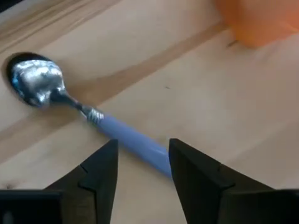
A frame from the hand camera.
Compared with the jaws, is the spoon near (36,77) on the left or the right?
left
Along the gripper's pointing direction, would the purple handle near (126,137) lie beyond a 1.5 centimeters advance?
Yep.
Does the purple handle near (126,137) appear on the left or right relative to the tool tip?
left
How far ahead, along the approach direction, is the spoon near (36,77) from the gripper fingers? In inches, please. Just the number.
1.6
